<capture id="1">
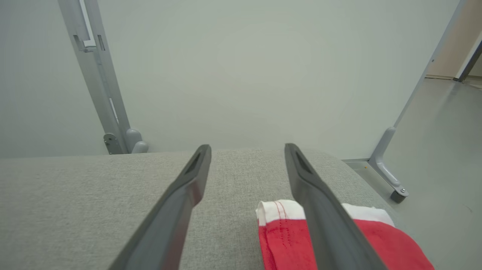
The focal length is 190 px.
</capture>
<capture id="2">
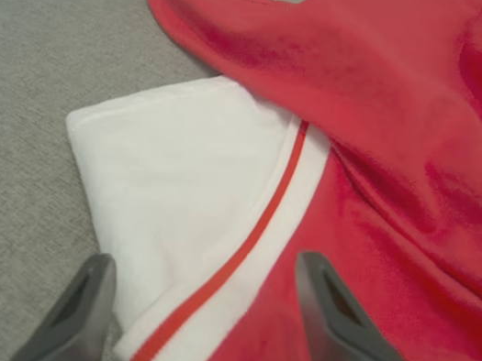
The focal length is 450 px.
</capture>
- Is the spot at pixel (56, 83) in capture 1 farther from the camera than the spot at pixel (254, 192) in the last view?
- yes
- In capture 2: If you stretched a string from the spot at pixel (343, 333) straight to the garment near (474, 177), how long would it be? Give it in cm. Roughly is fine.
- around 10cm
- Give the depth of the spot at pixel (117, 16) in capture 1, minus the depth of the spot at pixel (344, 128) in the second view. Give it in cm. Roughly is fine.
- 20cm
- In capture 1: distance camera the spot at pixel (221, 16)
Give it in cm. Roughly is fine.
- around 41cm
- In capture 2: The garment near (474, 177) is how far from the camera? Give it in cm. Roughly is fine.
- around 16cm
